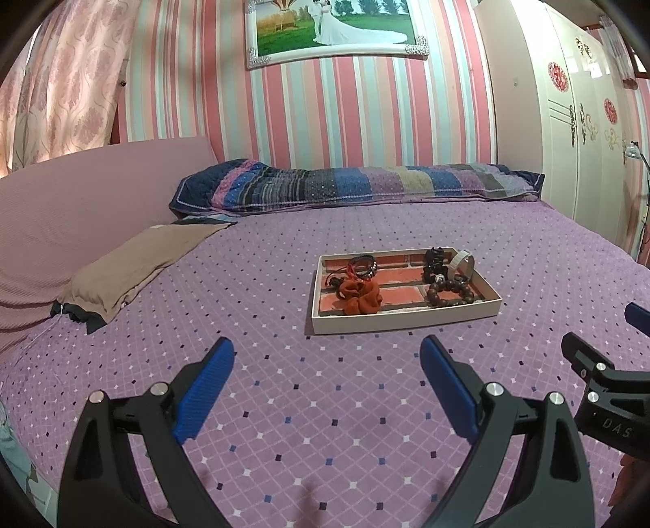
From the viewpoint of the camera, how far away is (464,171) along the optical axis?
121.6 cm

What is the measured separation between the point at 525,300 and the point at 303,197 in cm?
104.8

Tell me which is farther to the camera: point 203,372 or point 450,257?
point 450,257

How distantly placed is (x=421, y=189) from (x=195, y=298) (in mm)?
1101

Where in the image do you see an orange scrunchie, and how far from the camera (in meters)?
(359, 297), 0.418 meters

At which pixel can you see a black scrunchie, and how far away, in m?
(434, 260), 0.531 m

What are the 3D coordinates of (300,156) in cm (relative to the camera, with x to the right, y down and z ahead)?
(-18.0, -81.3, 173.0)

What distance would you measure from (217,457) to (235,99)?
2.109 metres

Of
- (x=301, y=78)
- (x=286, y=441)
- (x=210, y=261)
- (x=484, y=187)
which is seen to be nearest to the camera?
(x=286, y=441)

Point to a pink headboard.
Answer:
(81, 194)

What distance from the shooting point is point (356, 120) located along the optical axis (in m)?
1.577

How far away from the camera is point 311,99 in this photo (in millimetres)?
1529

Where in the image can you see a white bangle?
(461,262)

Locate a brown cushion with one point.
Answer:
(138,264)

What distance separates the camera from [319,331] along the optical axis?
0.387m

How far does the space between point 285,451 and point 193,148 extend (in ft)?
6.068

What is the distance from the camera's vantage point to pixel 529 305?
36.9 cm

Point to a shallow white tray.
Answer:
(402, 318)

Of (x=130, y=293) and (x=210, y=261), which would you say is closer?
(x=130, y=293)

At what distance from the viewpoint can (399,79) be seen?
54.88 inches

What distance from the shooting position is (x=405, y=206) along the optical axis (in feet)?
3.578

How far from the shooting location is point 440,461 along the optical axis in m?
0.175

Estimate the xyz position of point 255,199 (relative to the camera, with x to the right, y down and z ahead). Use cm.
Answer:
(-36.0, -34.9, 123.3)
